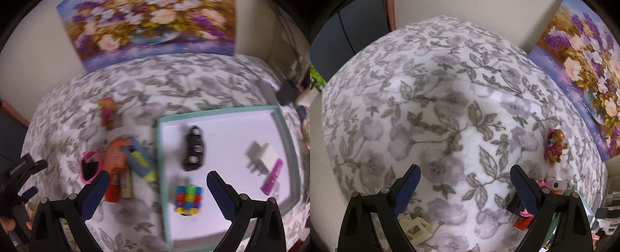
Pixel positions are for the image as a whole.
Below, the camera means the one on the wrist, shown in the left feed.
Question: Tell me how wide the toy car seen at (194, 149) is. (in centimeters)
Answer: 2.7 cm

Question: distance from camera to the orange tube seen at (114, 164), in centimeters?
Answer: 16.5 cm

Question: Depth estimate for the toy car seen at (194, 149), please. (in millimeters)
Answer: 168 mm

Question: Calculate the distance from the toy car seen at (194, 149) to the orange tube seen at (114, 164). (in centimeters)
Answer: 12.0 cm

